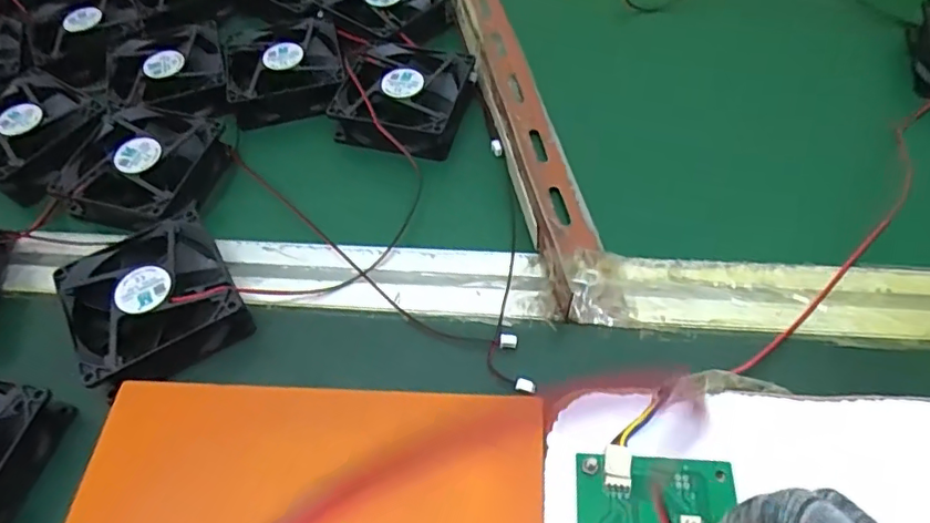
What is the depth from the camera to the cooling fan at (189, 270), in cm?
33.0
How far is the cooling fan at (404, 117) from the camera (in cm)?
41.7
